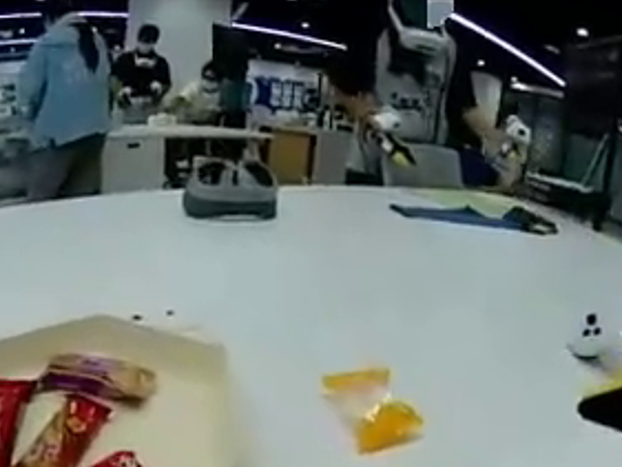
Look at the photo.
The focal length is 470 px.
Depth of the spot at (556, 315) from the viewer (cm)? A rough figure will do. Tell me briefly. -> From the viewpoint of this photo, the spot at (556, 315) is 59 cm away.
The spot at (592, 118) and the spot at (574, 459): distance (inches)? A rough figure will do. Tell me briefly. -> The spot at (592, 118) and the spot at (574, 459) are 71 in apart.
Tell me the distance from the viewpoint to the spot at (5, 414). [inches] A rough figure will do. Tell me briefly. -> Seen from the camera, the spot at (5, 414) lies at a depth of 9 in.
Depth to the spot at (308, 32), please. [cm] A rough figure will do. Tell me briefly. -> In this image, the depth of the spot at (308, 32) is roughly 562 cm.
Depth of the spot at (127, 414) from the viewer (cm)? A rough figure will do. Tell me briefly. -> The spot at (127, 414) is at a depth of 27 cm.
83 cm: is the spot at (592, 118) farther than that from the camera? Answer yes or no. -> yes
